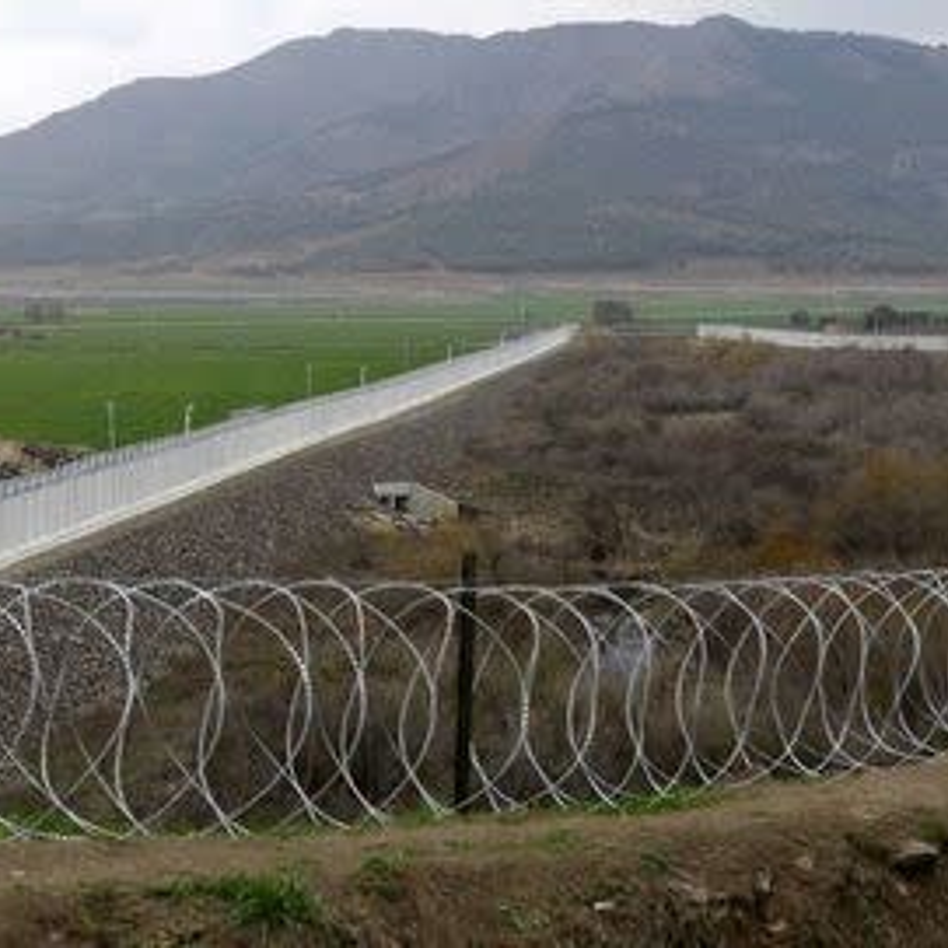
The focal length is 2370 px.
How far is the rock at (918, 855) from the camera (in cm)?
1504.3
